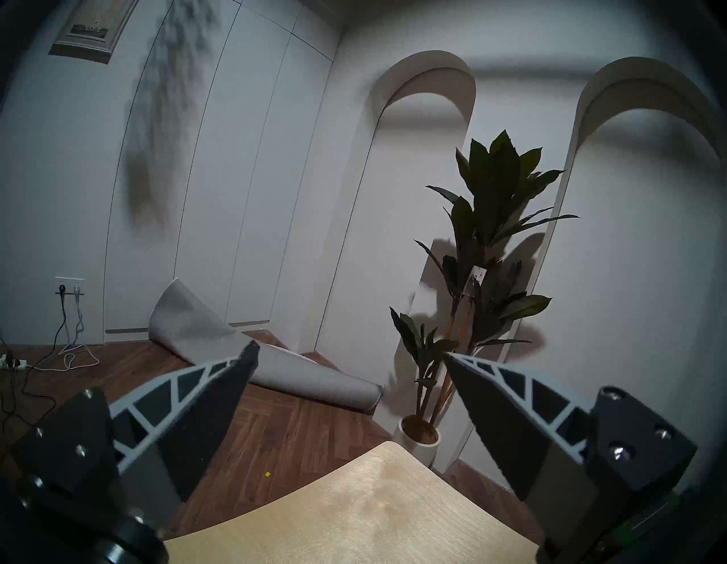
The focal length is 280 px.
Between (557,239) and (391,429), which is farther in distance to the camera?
(391,429)

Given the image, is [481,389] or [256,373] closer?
[481,389]

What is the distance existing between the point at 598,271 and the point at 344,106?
1835mm

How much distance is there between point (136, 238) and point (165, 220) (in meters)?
0.20

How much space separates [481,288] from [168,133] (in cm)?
181.3

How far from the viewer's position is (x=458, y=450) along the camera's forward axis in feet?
4.31

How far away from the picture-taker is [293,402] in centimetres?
152.7

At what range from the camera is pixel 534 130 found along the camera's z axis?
3.604ft

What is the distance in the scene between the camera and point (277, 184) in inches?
78.02

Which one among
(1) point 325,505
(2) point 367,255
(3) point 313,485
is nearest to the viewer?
(1) point 325,505

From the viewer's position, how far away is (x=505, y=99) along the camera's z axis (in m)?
1.18

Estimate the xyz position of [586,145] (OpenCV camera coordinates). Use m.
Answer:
(1.083, -0.633, 1.100)

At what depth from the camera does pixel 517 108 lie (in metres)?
1.14

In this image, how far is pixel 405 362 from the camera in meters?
1.47

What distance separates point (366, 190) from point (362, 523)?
1.92 m

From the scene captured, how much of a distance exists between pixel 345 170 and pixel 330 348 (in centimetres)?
131.3

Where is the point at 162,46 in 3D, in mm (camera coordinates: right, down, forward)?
(-1053, -1264, 1157)

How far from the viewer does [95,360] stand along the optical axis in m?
1.28

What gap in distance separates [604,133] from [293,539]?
1.74 metres

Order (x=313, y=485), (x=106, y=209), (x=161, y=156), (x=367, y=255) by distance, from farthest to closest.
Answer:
1. (x=367, y=255)
2. (x=161, y=156)
3. (x=106, y=209)
4. (x=313, y=485)

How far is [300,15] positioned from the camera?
1.61 metres

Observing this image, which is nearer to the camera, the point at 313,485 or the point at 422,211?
the point at 313,485

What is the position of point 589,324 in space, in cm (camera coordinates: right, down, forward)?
(103.6, 19.9, 108.9)
